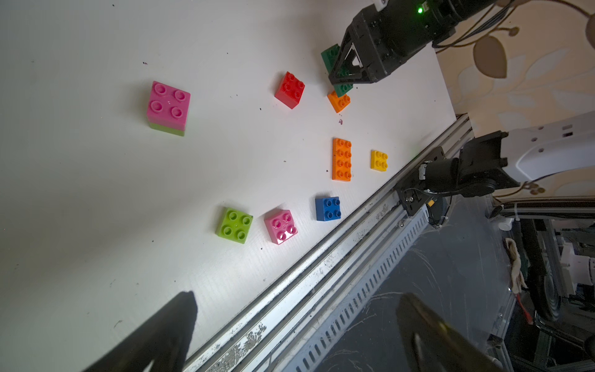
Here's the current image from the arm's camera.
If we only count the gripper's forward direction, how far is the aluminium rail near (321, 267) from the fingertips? 6.3 in.
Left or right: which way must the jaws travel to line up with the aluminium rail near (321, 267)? Right.
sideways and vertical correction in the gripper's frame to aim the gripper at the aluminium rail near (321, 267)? 1.5 in to the right, 6.0 in down.
